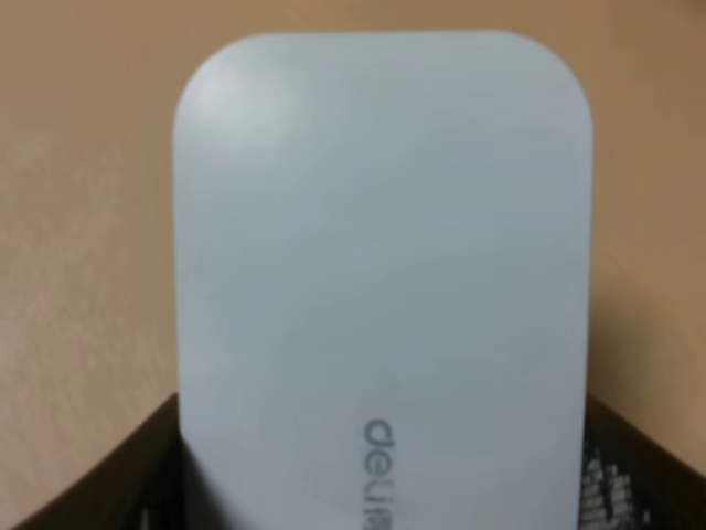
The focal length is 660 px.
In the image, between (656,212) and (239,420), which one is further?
(656,212)

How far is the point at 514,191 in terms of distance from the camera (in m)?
0.101

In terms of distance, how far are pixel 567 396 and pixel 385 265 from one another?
1.39 inches

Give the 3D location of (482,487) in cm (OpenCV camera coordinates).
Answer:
(2.1, 3.5, 10.7)

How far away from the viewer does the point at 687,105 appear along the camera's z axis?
205 millimetres

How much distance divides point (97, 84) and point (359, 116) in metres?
0.173

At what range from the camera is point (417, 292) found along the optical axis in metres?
0.104

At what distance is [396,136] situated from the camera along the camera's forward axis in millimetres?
101

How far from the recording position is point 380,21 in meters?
0.226

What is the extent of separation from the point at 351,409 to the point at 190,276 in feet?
0.109

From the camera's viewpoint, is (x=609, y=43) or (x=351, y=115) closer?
(x=351, y=115)

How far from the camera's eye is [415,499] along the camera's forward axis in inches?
4.24

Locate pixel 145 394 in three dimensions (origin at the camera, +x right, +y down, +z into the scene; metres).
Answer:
(-0.072, 0.044, 0.235)

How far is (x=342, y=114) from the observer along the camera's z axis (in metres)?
0.101

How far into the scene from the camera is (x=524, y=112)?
0.327 feet

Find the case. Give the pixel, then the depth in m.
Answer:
(381, 254), 0.104 m
